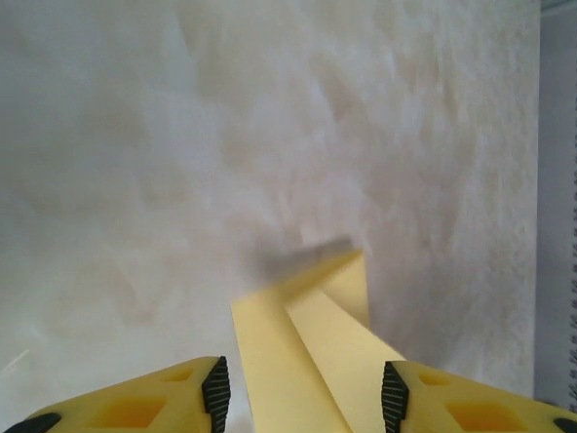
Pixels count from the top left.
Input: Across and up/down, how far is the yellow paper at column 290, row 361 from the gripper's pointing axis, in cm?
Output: It's 0.8 centimetres left and 7.4 centimetres down in the gripper's frame.
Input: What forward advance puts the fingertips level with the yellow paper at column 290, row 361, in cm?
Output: 8.2 centimetres more.
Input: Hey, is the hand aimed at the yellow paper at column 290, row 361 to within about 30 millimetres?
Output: no
